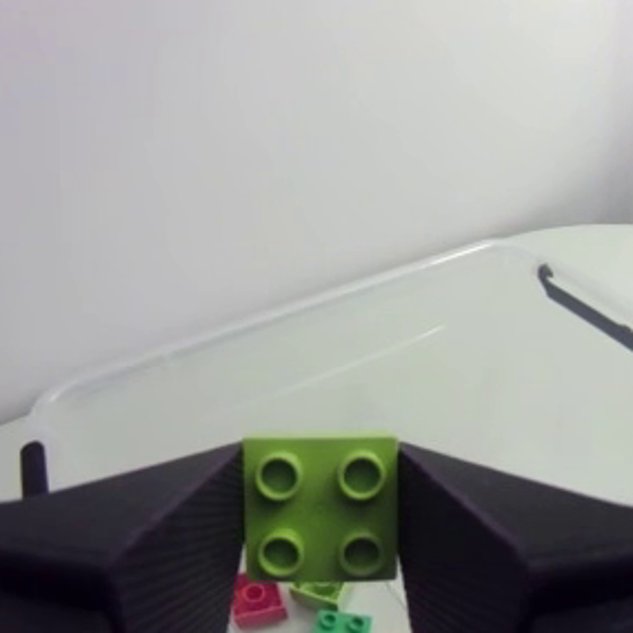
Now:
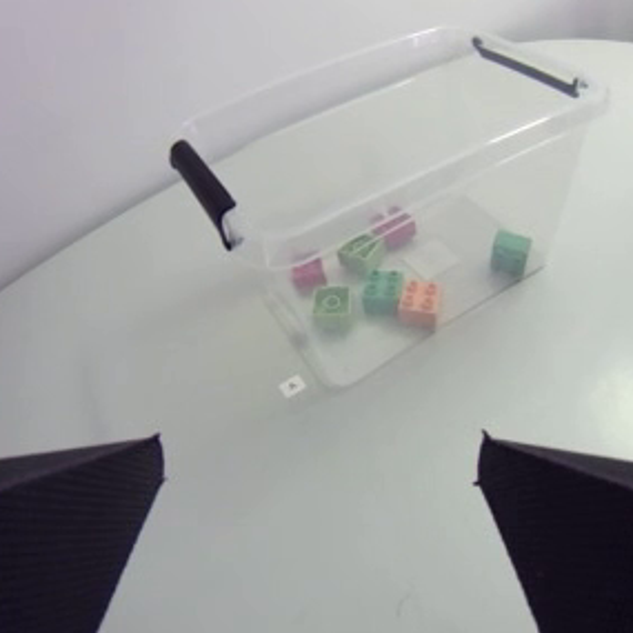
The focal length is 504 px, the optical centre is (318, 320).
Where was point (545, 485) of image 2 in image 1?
on the gripper
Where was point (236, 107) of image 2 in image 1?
[155, 369]
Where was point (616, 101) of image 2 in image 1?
out of view
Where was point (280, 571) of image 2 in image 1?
out of view
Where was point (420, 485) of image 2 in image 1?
out of view
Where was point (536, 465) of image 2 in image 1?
on the gripper
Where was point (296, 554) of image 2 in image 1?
out of view
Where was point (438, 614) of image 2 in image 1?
out of view
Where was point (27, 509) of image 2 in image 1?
on the gripper
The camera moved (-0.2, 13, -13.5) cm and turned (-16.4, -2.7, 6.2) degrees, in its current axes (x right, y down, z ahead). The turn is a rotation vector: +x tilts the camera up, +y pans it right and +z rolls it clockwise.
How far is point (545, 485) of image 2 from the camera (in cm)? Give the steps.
Match in image 1: it moves with the camera, so can't triangulate
Depth by eye ≈ 7.8 cm
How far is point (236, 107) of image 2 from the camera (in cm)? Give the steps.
Match in image 1: (155, 369)
Lens distortion: too large to triangulate
Depth by eye ≈ 36.1 cm
